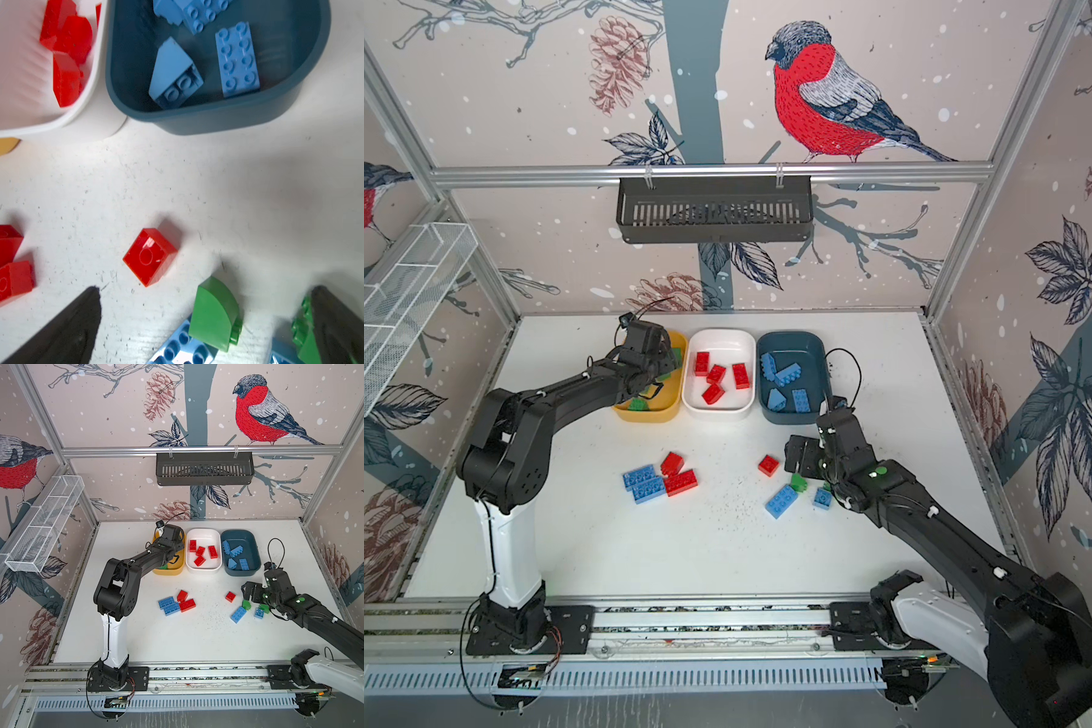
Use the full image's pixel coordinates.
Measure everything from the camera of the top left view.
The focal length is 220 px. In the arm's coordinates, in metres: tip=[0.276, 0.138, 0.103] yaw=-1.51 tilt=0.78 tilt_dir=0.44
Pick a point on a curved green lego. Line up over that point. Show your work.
Curved green lego: at (214, 312)
Spot straight below the gripper: (243, 265)
Gap right in the image ~ -0.016 m
Gap up in the image ~ -0.025 m
Image right, in the arm's axes = (cos(yaw), sin(yaw)) = (cos(-1.51), sin(-1.51)) = (0.061, -0.998)
Image up, in the arm's axes = (-sin(yaw), cos(yaw)) = (0.998, 0.061)
Move = gap right * image right + gap up * image up = -0.016 * (0.061, -0.998) + (-0.025) * (0.998, 0.061) = (-0.026, 0.014) m
New position = tip + move = (0.276, 0.138) + (-0.026, 0.014) = (0.250, 0.152) m
Length of the move = sqrt((-0.026)**2 + 0.014**2) = 0.030 m
Lined up to begin with (within 0.02 m)? 0.030 >= 0.02, so no
